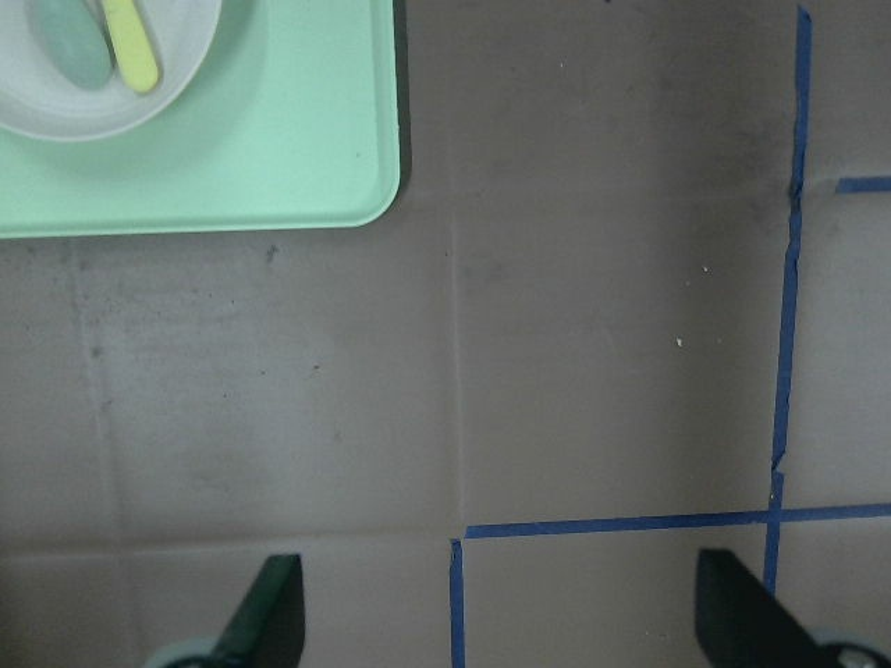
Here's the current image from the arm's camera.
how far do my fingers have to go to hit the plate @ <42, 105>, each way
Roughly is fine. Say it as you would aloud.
left two hundred sixty-nine millimetres, up one hundred seventy-seven millimetres and forward two hundred sixty millimetres
